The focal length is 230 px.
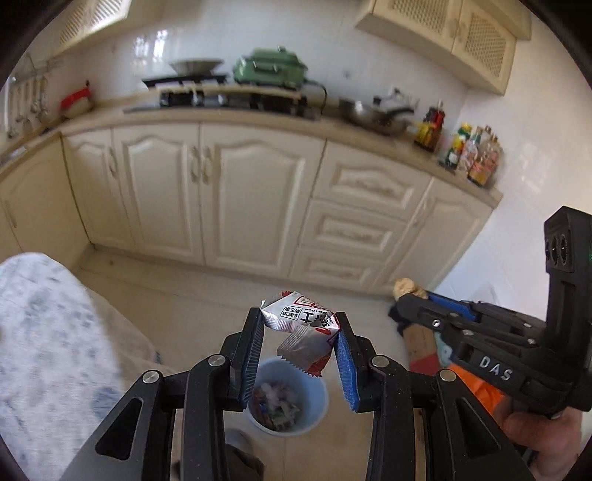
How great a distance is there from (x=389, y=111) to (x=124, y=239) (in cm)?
127.8

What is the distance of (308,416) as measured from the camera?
659mm

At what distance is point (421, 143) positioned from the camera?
3.036ft

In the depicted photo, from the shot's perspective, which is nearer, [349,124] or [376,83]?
[349,124]

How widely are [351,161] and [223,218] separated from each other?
1.635 ft

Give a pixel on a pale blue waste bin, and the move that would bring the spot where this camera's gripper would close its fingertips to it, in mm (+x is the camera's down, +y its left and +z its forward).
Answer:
(318, 402), offset (409, -66, 511)

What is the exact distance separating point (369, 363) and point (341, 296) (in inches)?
44.22

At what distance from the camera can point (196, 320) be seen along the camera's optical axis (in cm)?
91.2

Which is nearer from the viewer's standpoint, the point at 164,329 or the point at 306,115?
the point at 306,115

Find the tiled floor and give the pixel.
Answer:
[207, 296]

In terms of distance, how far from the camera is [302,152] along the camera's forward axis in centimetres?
66.2

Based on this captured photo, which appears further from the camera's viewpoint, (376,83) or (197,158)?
(376,83)

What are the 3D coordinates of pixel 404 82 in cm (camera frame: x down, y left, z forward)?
(-92.8, -55.5, 86.7)

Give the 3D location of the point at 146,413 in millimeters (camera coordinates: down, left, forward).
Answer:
(45, 45, 47)

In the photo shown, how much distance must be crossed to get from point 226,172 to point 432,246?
0.863m

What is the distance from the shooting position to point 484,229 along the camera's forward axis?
83.7 centimetres

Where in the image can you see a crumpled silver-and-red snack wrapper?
(302,331)

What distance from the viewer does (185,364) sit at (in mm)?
766

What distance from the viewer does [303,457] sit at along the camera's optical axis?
60.4cm

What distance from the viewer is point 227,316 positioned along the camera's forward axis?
37.96 inches
